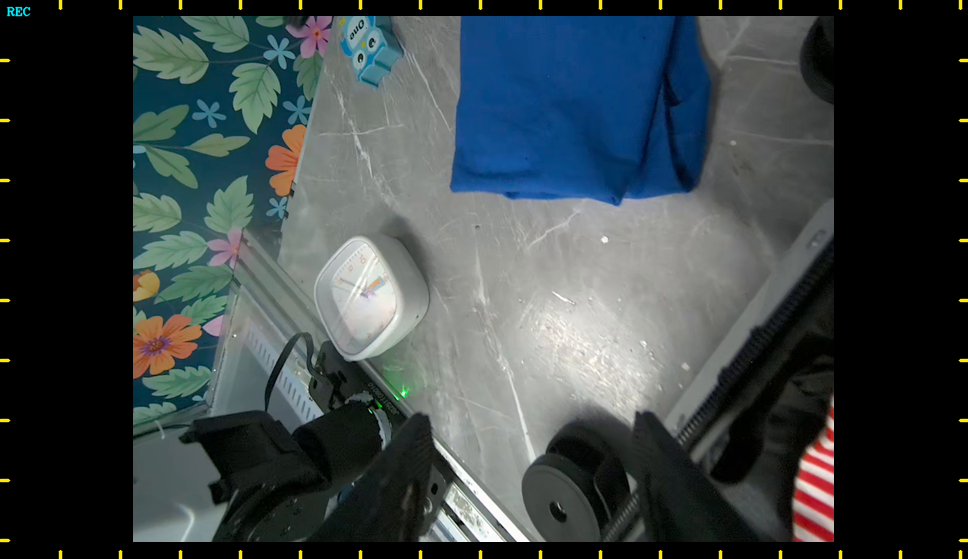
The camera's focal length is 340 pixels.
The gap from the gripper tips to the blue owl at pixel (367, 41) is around 34.5 cm.
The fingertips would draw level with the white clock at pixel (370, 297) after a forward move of 18.7 cm.
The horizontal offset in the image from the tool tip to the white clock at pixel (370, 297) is 13.7 cm left.
